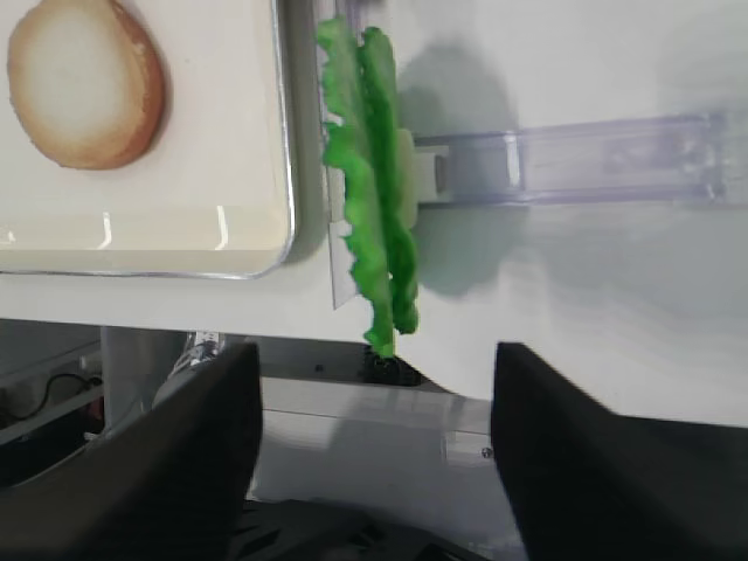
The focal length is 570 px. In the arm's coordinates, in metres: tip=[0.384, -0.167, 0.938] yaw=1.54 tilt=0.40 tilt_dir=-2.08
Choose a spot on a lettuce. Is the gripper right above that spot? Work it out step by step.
Lettuce: pixel (374, 188)
Going straight down, the gripper lands at: (493, 254)
Offset right in the image ≈ -0.016 m
Offset up in the image ≈ 0.038 m
Image right, in the arm's axes = (cos(yaw), sin(yaw)) = (cos(1.54), sin(1.54)) = (0.031, 1.000)
Image up, in the arm's axes = (-sin(yaw), cos(yaw)) = (-1.000, 0.031)
Move = offset right × image right + offset up × image up = -0.016 × (0.031, 1.000) + 0.038 × (-1.000, 0.031) = (-0.038, -0.015) m
Goal = tip + move = (0.384, -0.167) + (-0.038, -0.015) = (0.346, -0.182) m
Length of the move = √((-0.038)² + (-0.015)²) = 0.041 m
Lined up (within 0.02 m)? 0.041 ≥ 0.02, so no
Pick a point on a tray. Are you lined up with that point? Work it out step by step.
Tray: pixel (251, 250)
Going straight down, the gripper lands at: (493, 254)
Offset right in the image ≈ -0.130 m
Offset up in the image ≈ -0.006 m
Image right, in the arm's axes = (cos(yaw), sin(yaw)) = (cos(1.54), sin(1.54)) = (0.031, 1.000)
Image up, in the arm's axes = (-sin(yaw), cos(yaw)) = (-1.000, 0.031)
Move = offset right × image right + offset up × image up = -0.130 × (0.031, 1.000) + (-0.006) × (-1.000, 0.031) = (0.002, -0.130) m
Goal = tip + move = (0.384, -0.167) + (0.002, -0.130) = (0.386, -0.297) m
Length of the move = √(0.002² + (-0.130)²) = 0.130 m
Lined up (within 0.02 m)? 0.130 ≥ 0.02, so no
